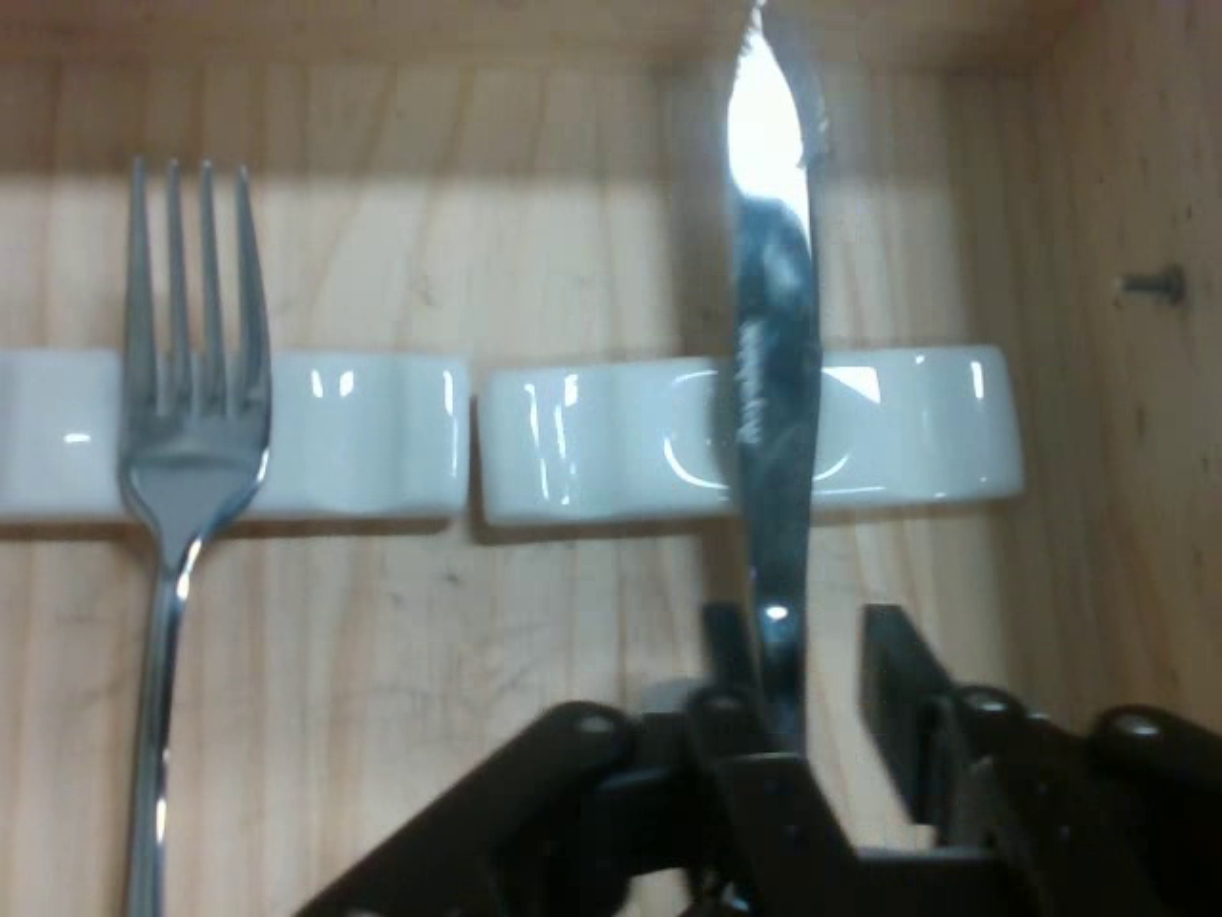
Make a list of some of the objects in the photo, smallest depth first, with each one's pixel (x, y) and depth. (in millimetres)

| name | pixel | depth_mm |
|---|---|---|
| metal screw | [592, 725] | 134 |
| metal screw | [1135, 725] | 135 |
| metal screw | [980, 700] | 139 |
| silver fork | [195, 434] | 221 |
| metal screw | [1169, 283] | 223 |
| white ceramic cutlery rest | [354, 434] | 228 |
| white ceramic cutlery rest | [581, 444] | 233 |

